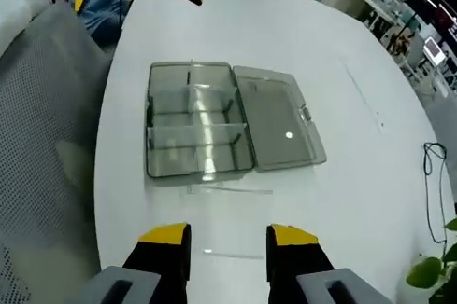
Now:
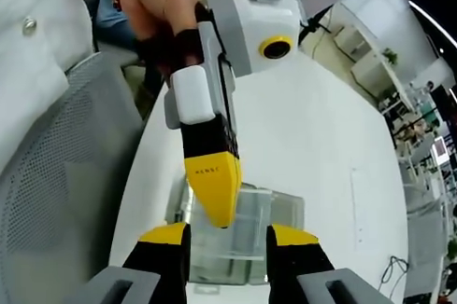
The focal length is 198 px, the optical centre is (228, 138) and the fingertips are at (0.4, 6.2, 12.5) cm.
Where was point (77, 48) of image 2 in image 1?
out of view
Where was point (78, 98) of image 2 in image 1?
[43, 38]
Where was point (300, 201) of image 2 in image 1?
[291, 79]
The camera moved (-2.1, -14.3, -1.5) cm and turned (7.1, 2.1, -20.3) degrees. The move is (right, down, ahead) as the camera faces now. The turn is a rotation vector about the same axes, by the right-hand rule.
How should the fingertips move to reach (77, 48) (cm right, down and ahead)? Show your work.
Same point in image 1: out of view, so can't triangulate
Depth ≈ 14.7 cm
Right of the camera ≈ -16.0 cm
Down from the camera ≈ -9.5 cm
From the fingertips = (right, down, depth) - fingertips = (-16.0, -9.5, 14.7) - (0.4, 6.2, 12.5) = (-16.4, -15.7, 2.2) cm
Between the fingers? no
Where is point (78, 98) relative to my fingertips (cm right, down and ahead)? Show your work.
Same point in image 1: (43, 38)
Lens distortion: too large to triangulate
Depth ≈ 16.8 cm
Right of the camera ≈ -16.5 cm
Down from the camera ≈ -4.4 cm
From the fingertips = (right, down, depth) - fingertips = (-16.5, -4.4, 16.8) - (0.4, 6.2, 12.5) = (-16.9, -10.6, 4.3) cm
Between the fingers? no
